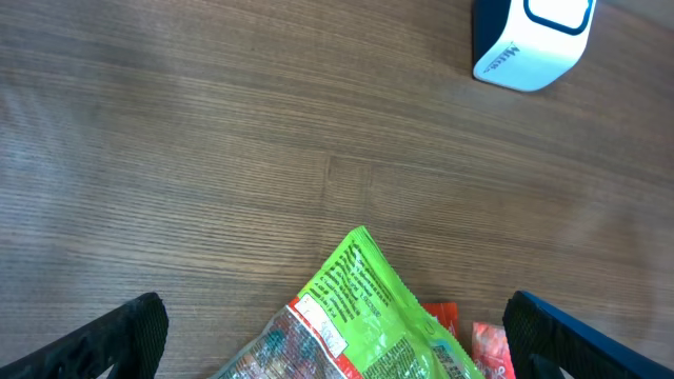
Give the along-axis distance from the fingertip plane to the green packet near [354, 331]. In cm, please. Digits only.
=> 9.2
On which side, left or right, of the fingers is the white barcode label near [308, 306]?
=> left
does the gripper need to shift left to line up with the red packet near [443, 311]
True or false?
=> false
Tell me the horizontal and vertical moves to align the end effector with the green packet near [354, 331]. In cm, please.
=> right: 1.1, down: 11.1
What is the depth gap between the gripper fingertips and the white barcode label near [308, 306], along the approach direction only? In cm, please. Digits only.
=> 9.1
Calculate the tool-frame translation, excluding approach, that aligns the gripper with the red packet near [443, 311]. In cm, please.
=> right: 8.5, down: 13.3
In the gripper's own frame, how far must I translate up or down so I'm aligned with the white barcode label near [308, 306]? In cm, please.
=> down: 8.9
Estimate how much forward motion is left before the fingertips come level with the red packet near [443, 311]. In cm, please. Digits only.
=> 13.1
